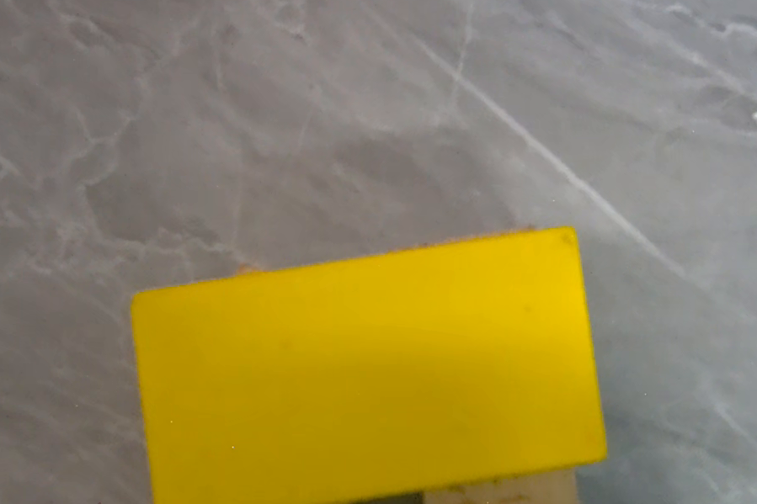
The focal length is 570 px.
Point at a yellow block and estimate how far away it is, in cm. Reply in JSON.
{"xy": [402, 371], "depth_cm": 7.7}
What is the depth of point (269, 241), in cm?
10.5
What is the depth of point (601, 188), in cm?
10.6
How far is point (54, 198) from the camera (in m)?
0.105
